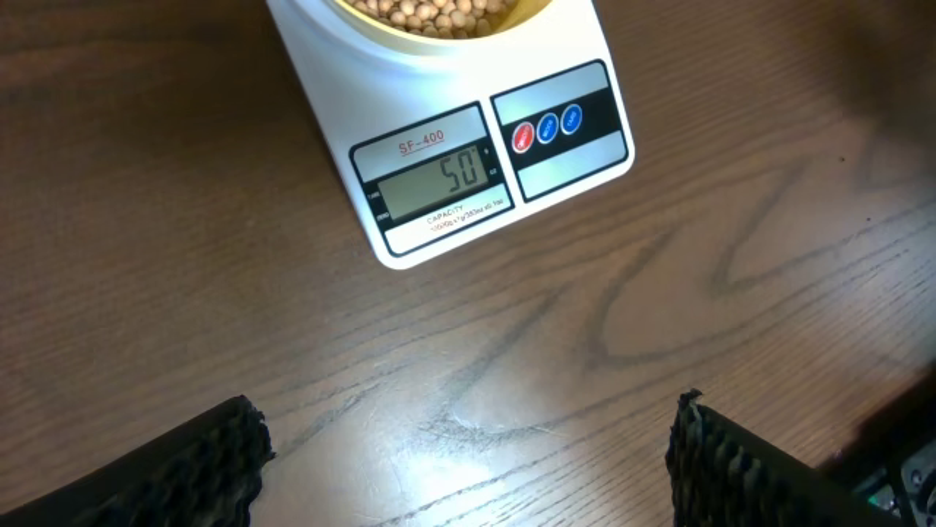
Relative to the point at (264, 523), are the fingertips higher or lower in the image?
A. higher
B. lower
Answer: A
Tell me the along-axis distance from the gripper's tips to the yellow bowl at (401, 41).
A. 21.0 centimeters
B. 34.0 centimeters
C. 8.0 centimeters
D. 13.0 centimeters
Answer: D
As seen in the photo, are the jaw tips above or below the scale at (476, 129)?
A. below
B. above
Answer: A
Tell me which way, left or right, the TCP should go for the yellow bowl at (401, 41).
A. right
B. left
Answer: B
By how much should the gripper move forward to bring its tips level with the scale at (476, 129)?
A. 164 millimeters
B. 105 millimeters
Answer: A
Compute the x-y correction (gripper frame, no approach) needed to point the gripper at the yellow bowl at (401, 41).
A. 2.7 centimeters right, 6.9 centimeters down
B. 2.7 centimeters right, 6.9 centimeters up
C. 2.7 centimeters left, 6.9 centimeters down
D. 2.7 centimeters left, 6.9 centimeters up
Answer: D
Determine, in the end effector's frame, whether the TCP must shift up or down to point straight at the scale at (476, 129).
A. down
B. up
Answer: B
